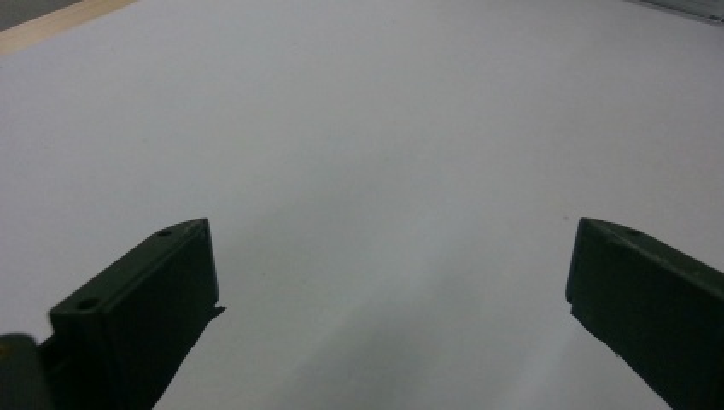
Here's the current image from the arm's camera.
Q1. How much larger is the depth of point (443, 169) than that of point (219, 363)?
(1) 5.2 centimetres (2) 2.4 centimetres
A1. (1) 5.2 centimetres

